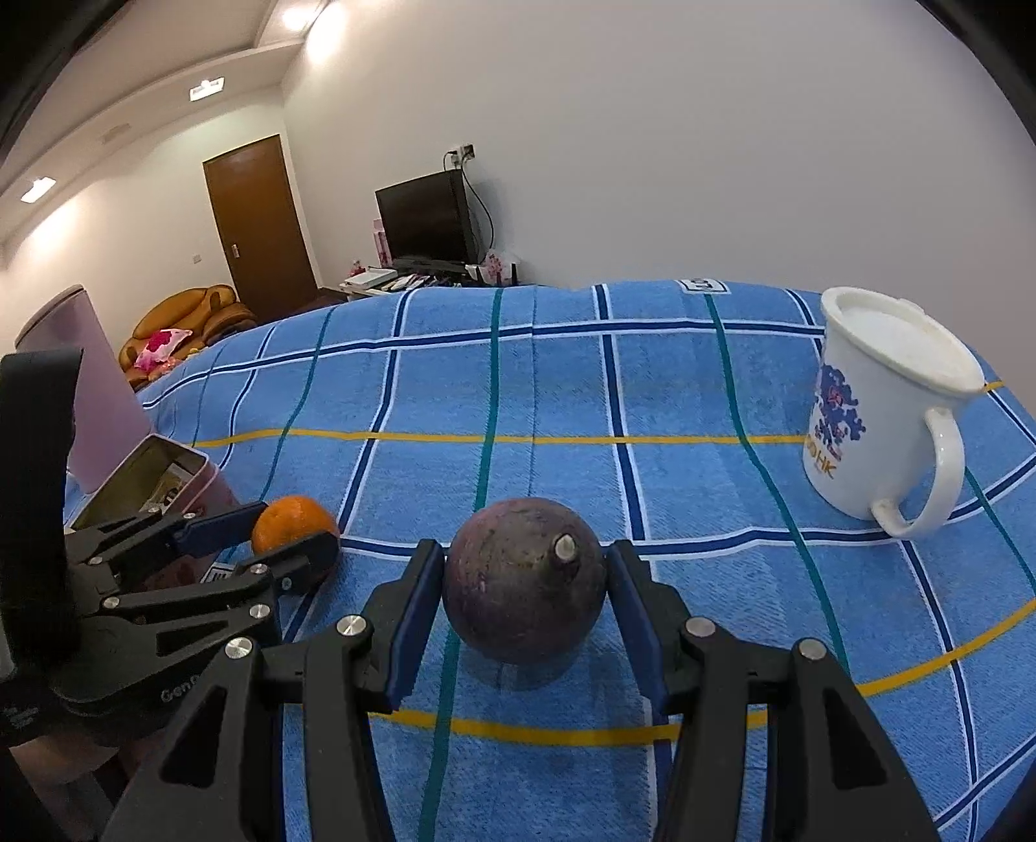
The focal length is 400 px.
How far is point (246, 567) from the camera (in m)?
0.116
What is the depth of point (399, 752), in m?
0.107
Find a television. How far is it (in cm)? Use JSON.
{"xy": [426, 217], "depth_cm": 161.8}
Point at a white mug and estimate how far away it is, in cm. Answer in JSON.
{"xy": [858, 445], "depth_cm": 13.5}
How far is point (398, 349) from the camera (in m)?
0.278
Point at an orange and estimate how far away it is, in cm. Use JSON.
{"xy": [289, 519], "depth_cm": 15.9}
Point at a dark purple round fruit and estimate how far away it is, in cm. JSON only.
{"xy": [523, 583], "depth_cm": 9.5}
